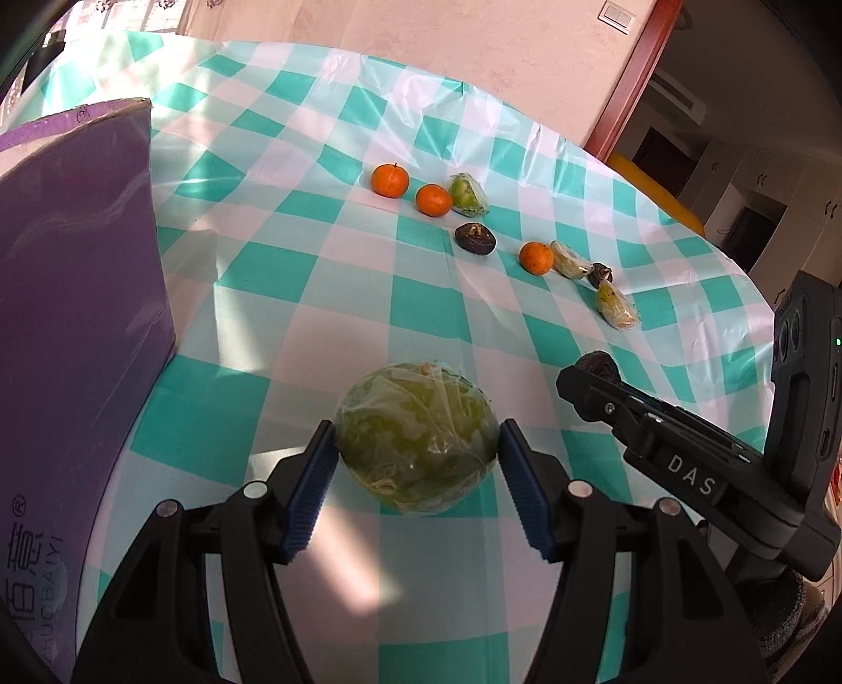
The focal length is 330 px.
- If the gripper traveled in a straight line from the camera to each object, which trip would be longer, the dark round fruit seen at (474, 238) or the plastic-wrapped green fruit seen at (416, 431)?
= the dark round fruit
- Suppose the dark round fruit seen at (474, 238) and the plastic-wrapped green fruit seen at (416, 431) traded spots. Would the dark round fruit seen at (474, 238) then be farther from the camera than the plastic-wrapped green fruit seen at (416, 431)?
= no
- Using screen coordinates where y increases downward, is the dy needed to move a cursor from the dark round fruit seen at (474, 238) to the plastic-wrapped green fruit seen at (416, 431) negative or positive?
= positive
